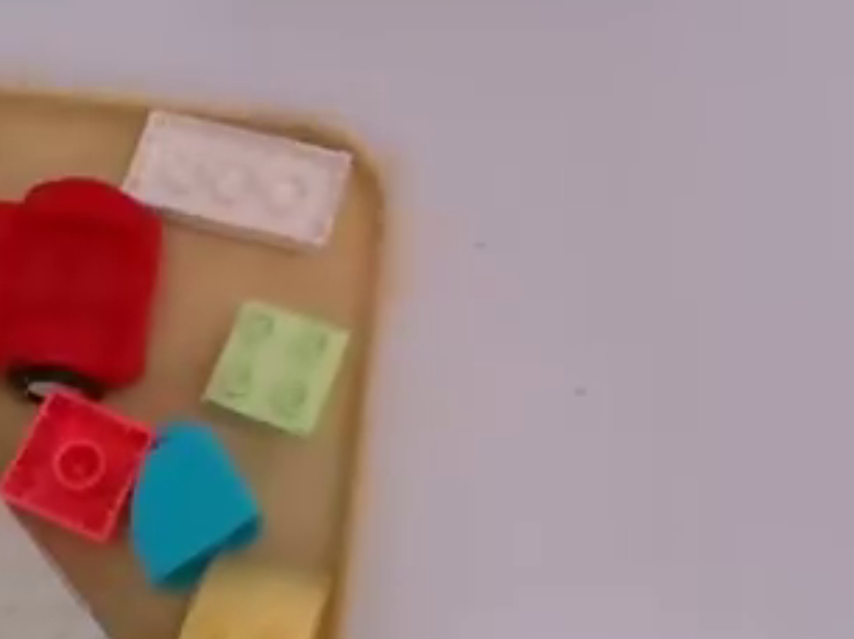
Keeping the pale green block near (280, 355) where it is, which way must the white block near (20, 632) be moved to reach it, right or left?
right

Imagine someone sliding the red block near (71, 478) over to the pale green block near (280, 355). Right or left, in the image?
right

Determine whether the white block near (20, 632) is down or up from the red block near (71, 478) in the image.
down

